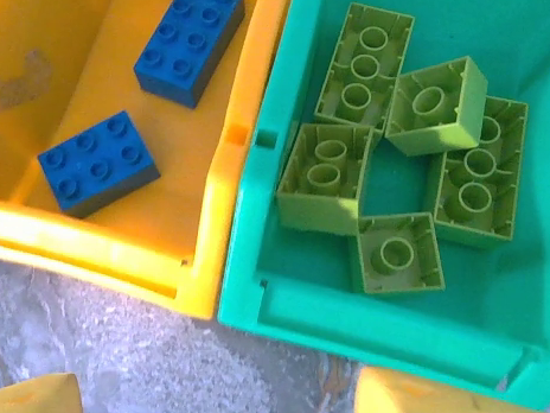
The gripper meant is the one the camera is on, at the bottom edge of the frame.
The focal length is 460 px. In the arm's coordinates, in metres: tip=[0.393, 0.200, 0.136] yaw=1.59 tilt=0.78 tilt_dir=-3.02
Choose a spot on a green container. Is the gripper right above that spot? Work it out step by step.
Green container: at (503, 0)
Spot straight below the gripper: (246, 385)
Gap right in the image: about 0.120 m
Gap up in the image: about 0.154 m
Image right, in the arm's axes = (cos(yaw), sin(yaw)) = (cos(1.59), sin(1.59)) = (-0.019, 1.000)
Image up, in the arm's axes = (-sin(yaw), cos(yaw)) = (-1.000, -0.019)
Move = gap right * image right + gap up * image up = 0.120 * (-0.019, 1.000) + 0.154 * (-1.000, -0.019) = (-0.156, 0.117) m
Target = tip + move = (0.393, 0.200) + (-0.156, 0.117) = (0.237, 0.317) m
Distance to move = sqrt((-0.156)^2 + 0.117^2) = 0.195 m
Lined up (within 0.02 m)? 0.195 >= 0.02, so no
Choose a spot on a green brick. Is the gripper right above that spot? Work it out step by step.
Green brick: at (437, 101)
Spot straight below the gripper: (246, 385)
Gap right in the image: about 0.086 m
Gap up in the image: about 0.109 m
Image right, in the arm's axes = (cos(yaw), sin(yaw)) = (cos(1.59), sin(1.59)) = (-0.019, 1.000)
Image up, in the arm's axes = (-sin(yaw), cos(yaw)) = (-1.000, -0.019)
Move = gap right * image right + gap up * image up = 0.086 * (-0.019, 1.000) + 0.109 * (-1.000, -0.019) = (-0.111, 0.084) m
Target = tip + move = (0.393, 0.200) + (-0.111, 0.084) = (0.282, 0.284) m
Distance to move = sqrt((-0.111)^2 + 0.084^2) = 0.139 m
Lined up (within 0.02 m)? 0.139 >= 0.02, so no
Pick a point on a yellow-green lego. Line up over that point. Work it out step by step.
Yellow-green lego: at (471, 194)
Spot straight below the gripper: (246, 385)
Gap right in the image: about 0.099 m
Gap up in the image: about 0.073 m
Image right, in the arm's axes = (cos(yaw), sin(yaw)) = (cos(1.59), sin(1.59)) = (-0.019, 1.000)
Image up, in the arm's axes = (-sin(yaw), cos(yaw)) = (-1.000, -0.019)
Move = gap right * image right + gap up * image up = 0.099 * (-0.019, 1.000) + 0.073 * (-1.000, -0.019) = (-0.075, 0.098) m
Target = tip + move = (0.393, 0.200) + (-0.075, 0.098) = (0.318, 0.298) m
Distance to move = sqrt((-0.075)^2 + 0.098^2) = 0.123 m
Lined up already (within 0.02 m)? 0.123 >= 0.02, so no
